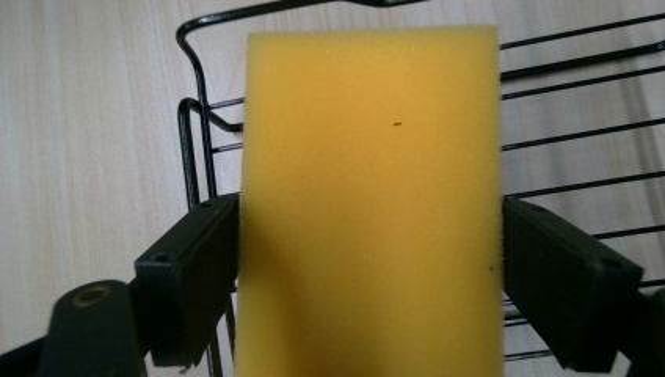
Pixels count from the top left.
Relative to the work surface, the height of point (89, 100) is 0 mm.
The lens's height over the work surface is 157 mm.
